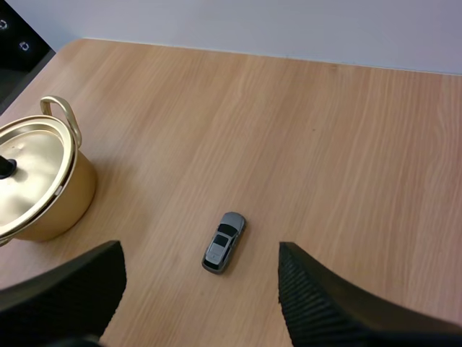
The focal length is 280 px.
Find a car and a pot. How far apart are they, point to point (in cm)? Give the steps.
Car: at (215, 260), depth ≈ 28.2 cm
Pot: at (47, 176), depth ≈ 32.0 cm
Gap across the image ≈ 21.4 cm
Depth gap = 32.0 - 28.2 = 3.8 cm
Straight-line distance = √(gap across the image² + depth gap²) = √(21.4² + 3.8²) = 21.7 cm
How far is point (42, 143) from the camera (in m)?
0.35
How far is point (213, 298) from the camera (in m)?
0.28
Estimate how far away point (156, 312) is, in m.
0.29
